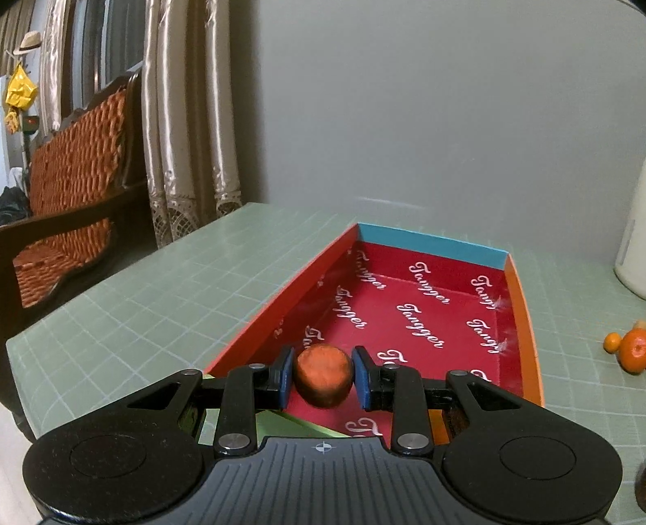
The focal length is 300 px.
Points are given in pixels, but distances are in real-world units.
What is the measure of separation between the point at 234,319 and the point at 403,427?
0.235 metres

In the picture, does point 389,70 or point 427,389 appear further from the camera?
point 389,70

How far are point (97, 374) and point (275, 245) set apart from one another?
0.955 ft

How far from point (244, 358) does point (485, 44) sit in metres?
0.571

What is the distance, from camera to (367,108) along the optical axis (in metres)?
0.516

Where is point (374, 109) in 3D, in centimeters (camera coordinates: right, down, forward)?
(9.3, -28.4, 51.0)

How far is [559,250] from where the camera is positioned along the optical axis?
1.429 ft

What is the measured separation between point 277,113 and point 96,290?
495mm

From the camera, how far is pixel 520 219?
457 mm

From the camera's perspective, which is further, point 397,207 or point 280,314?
point 397,207

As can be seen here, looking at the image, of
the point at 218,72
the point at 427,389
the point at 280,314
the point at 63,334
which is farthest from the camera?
the point at 218,72

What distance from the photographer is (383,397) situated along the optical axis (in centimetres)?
9.7

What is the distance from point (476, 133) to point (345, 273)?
357mm

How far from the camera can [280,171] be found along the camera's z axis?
0.655 meters

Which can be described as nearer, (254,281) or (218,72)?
(254,281)

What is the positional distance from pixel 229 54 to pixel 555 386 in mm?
758

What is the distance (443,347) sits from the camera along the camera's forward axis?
0.237 m

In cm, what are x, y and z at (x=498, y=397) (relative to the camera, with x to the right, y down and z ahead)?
(5.3, 4.0, 7.5)

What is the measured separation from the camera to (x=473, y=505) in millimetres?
36

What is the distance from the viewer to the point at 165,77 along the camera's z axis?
0.489m

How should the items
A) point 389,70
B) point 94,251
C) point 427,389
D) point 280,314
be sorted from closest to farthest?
point 427,389
point 280,314
point 389,70
point 94,251

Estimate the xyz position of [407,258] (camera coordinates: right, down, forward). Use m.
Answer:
(0.091, -0.005, 0.323)

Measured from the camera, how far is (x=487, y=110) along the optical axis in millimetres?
417
